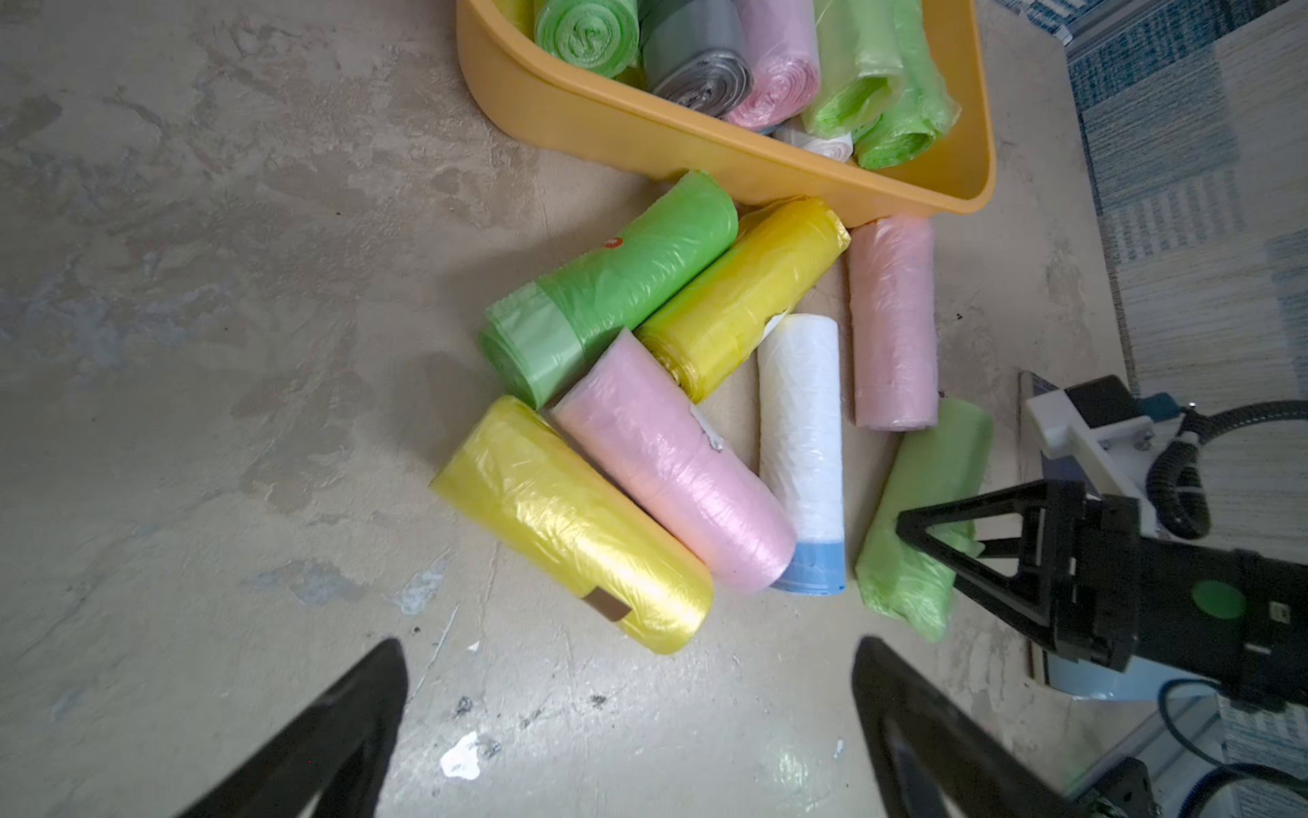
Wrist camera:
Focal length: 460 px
Input: What's the spatial distance between the yellow roll seen at <573, 523> and the orange-yellow storage box seen at <638, 134>?
Options: 0.327 m | 0.164 m | 0.082 m
Output: 0.164 m
Input: So how long's the yellow roll?
Options: 0.127 m | 0.215 m
Output: 0.127 m
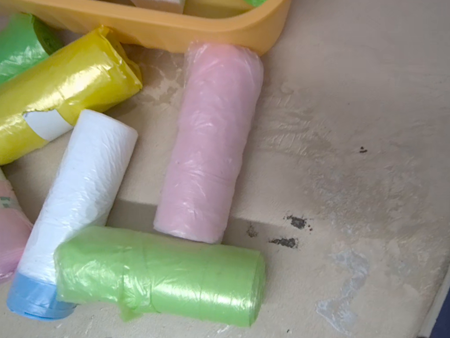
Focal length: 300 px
Input: So how long's the green roll?
Options: 0.258 m | 0.145 m | 0.082 m | 0.046 m
Output: 0.145 m
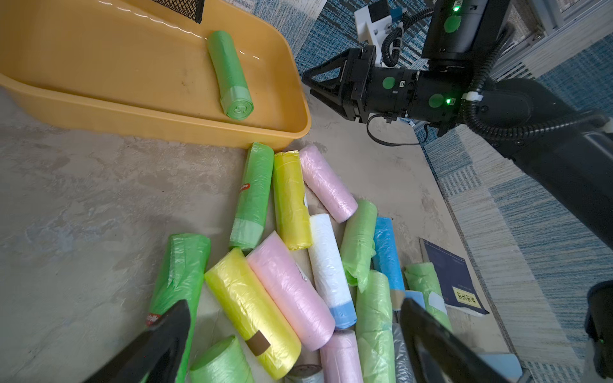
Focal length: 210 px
Input: So how long's the pink roll seen at <285, 282>?
Options: 0.270 m | 0.132 m
Output: 0.132 m
